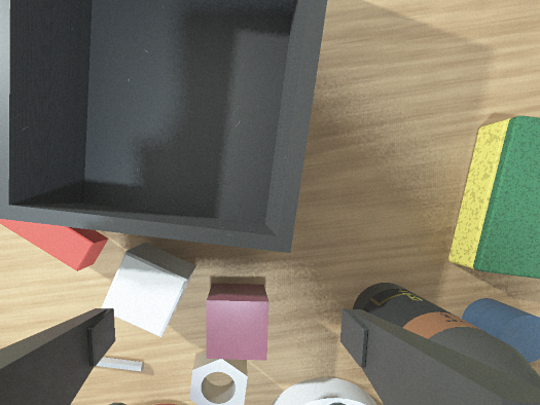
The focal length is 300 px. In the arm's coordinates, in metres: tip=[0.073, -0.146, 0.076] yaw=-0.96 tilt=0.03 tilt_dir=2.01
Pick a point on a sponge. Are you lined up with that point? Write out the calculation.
Sponge: at (512, 200)
Going straight down, the gripper lands at: (232, 270)
Gap right in the picture ≈ 0.167 m
Gap up in the picture ≈ 0.052 m
Picture right, in the arm's axes = (cos(yaw), sin(yaw)) = (cos(-0.96), sin(-0.96)) = (0.574, -0.819)
Picture up, in the arm's axes = (-sin(yaw), cos(yaw)) = (0.819, 0.574)
Move = gap right × picture right + gap up × picture up = 0.167 × (0.574, -0.819) + 0.052 × (0.819, 0.574) = (0.138, -0.107) m
Target = tip + move = (0.073, -0.146) + (0.138, -0.107) = (0.211, -0.253) m
Distance to move = √(0.138² + (-0.107)²) = 0.175 m
Lined up (within 0.02 m)? 0.175 ≥ 0.02, so no
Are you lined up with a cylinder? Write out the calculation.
Cylinder: at (511, 327)
Going straight down, the gripper lands at: (232, 270)
Gap right in the picture ≈ 0.173 m
Gap up in the picture ≈ -0.026 m
Picture right, in the arm's axes = (cos(yaw), sin(yaw)) = (cos(-0.96), sin(-0.96)) = (0.574, -0.819)
Picture up, in the arm's axes = (-sin(yaw), cos(yaw)) = (0.819, 0.574)
Move = gap right × picture right + gap up × picture up = 0.173 × (0.574, -0.819) + (-0.026) × (0.819, 0.574) = (0.078, -0.157) m
Target = tip + move = (0.073, -0.146) + (0.078, -0.157) = (0.151, -0.303) m
Distance to move = √(0.078² + (-0.157)²) = 0.175 m
Lined up (within 0.02 m)? 0.175 ≥ 0.02, so no
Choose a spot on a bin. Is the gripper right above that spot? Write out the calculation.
Bin: at (155, 113)
Going straight down, the gripper lands at: (232, 270)
Gap right in the picture ≈ -0.053 m
Gap up in the picture ≈ 0.108 m
Picture right, in the arm's axes = (cos(yaw), sin(yaw)) = (cos(-0.96), sin(-0.96)) = (0.574, -0.819)
Picture up, in the arm's axes = (-sin(yaw), cos(yaw)) = (0.819, 0.574)
Move = gap right × picture right + gap up × picture up = -0.053 × (0.574, -0.819) + 0.108 × (0.819, 0.574) = (0.058, 0.105) m
Target = tip + move = (0.073, -0.146) + (0.058, 0.105) = (0.131, -0.041) m
Distance to move = √(0.058² + 0.105²) = 0.120 m
Lined up (within 0.02 m)? 0.120 ≥ 0.02, so no
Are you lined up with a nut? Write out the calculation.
Nut: at (217, 393)
Going straight down, the gripper lands at: (232, 270)
Gap right in the picture ≈ -0.010 m
Gap up in the picture ≈ -0.092 m
Picture right, in the arm's axes = (cos(yaw), sin(yaw)) = (cos(-0.96), sin(-0.96)) = (0.574, -0.819)
Picture up, in the arm's axes = (-sin(yaw), cos(yaw)) = (0.819, 0.574)
Move = gap right × picture right + gap up × picture up = -0.010 × (0.574, -0.819) + (-0.092) × (0.819, 0.574) = (-0.081, -0.045) m
Target = tip + move = (0.073, -0.146) + (-0.081, -0.045) = (-0.008, -0.191) m
Distance to move = √((-0.081)² + (-0.045)²) = 0.093 m
Lined up (within 0.02 m)? 0.093 ≥ 0.02, so no
